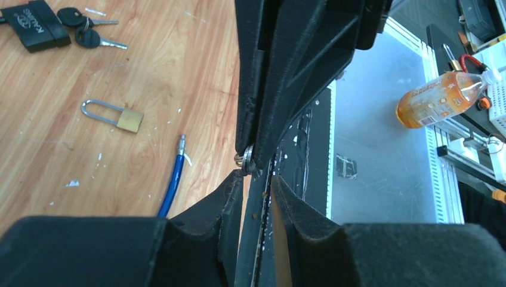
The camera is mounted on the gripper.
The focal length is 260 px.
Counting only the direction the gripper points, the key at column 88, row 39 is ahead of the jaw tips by 9.9 inches.
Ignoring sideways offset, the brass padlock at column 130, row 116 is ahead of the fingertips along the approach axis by 6.5 inches.
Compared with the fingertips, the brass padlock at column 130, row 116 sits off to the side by 6.8 inches to the left.
